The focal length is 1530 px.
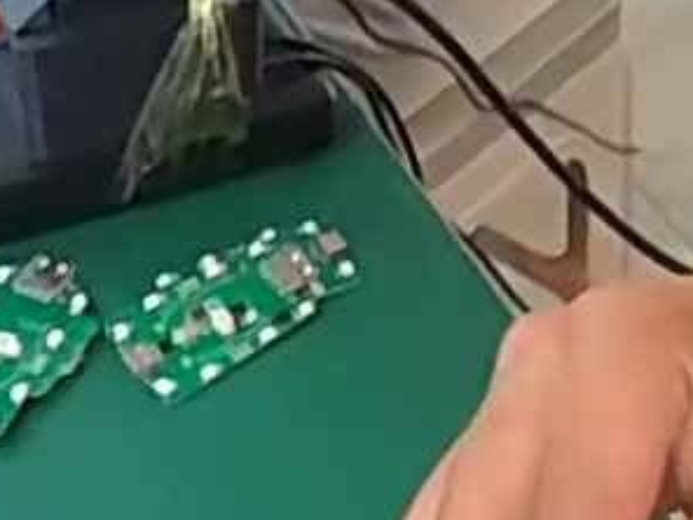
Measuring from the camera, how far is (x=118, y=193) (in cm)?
48.4

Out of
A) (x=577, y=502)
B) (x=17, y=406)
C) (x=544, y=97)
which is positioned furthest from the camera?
(x=544, y=97)

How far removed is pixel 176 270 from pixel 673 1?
151.4cm

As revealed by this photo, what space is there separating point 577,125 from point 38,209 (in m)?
0.58

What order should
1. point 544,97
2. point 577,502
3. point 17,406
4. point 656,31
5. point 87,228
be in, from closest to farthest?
point 577,502
point 17,406
point 87,228
point 544,97
point 656,31

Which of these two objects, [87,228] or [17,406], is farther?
[87,228]

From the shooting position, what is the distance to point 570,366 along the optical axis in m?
0.30

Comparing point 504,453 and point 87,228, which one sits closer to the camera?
point 504,453

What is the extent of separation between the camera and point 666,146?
5.226 ft

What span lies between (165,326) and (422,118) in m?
0.49

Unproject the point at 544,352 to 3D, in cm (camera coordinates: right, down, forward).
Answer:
(4.0, 1.9, 31.0)

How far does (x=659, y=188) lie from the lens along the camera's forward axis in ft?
5.03

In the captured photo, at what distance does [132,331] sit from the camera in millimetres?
443

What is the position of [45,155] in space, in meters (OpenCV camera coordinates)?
(-0.090, -0.031, 0.464)

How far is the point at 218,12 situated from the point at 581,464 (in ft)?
0.71

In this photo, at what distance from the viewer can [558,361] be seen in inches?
11.99

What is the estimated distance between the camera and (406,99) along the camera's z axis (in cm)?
91.3

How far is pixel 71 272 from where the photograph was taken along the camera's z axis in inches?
18.00

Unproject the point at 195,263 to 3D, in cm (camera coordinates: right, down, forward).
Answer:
(-4.6, 0.1, 46.8)

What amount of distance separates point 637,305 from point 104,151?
0.22m

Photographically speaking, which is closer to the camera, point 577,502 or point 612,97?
point 577,502

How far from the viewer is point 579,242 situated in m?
1.25
